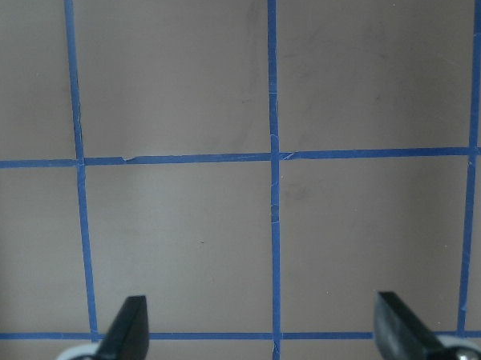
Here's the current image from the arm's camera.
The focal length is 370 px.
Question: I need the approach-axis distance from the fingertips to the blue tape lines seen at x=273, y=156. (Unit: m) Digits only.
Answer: 0.304

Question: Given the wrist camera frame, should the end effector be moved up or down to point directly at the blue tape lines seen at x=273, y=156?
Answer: up

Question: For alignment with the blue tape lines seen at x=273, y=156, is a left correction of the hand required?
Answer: No

